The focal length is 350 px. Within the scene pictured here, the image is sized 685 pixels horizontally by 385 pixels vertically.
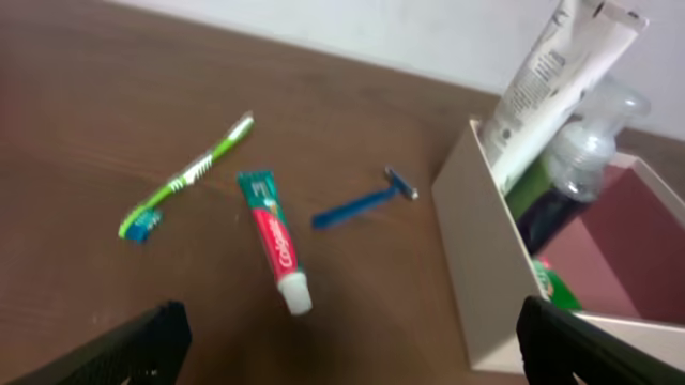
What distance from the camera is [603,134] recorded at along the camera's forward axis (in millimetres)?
257

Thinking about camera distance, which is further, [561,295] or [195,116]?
[195,116]

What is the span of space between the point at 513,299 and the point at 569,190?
0.368ft

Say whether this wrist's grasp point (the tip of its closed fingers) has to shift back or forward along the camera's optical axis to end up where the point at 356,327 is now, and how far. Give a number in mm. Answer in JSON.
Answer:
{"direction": "forward", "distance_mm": 157}

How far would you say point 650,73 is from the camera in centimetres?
57.0

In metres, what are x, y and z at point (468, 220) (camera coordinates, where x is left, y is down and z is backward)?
(-0.103, 0.023, -0.289)

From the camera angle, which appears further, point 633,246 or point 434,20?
point 434,20

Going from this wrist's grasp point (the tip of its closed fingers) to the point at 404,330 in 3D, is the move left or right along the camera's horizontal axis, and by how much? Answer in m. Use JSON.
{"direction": "right", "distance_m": 0.045}

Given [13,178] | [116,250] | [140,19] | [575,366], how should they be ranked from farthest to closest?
1. [140,19]
2. [13,178]
3. [116,250]
4. [575,366]

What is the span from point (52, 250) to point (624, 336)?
0.378 metres

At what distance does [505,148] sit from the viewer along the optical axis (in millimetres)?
279

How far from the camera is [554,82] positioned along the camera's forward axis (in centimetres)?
24.6

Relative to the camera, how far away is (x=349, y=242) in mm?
305

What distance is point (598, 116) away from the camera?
0.826 ft

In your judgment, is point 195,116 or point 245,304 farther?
point 195,116

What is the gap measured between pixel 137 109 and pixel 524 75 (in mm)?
373

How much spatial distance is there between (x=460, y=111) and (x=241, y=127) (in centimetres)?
33.1

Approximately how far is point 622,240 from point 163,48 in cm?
58.7

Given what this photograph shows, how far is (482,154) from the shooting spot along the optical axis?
0.280 meters

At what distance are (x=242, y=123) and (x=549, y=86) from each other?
0.287 m

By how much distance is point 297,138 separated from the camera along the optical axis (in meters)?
0.392

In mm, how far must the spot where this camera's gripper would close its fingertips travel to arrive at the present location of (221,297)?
178

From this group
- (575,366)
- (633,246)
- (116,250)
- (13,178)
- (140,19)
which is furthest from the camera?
(140,19)

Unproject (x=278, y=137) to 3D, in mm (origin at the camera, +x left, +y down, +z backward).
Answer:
(73, -62, -387)

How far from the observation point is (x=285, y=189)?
33.2 centimetres

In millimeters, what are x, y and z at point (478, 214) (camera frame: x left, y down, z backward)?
(-105, 17, -272)

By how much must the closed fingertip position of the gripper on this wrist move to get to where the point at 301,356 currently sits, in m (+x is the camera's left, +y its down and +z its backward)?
(0.028, 0.075, -0.134)
